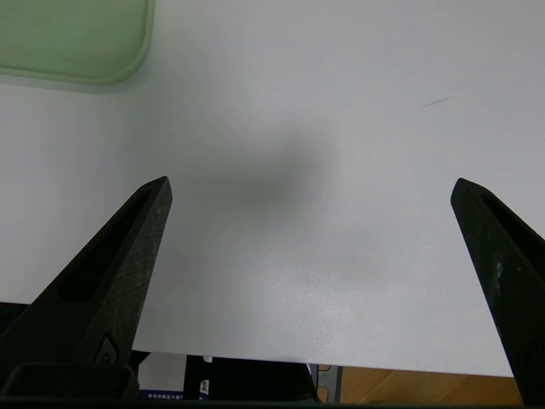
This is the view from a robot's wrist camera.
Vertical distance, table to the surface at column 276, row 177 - 0 cm.
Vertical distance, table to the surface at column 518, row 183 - 0 cm.
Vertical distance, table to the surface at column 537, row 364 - 17 cm.
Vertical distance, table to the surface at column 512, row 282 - 16 cm.
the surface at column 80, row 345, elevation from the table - 18 cm.
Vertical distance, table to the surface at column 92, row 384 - 19 cm.
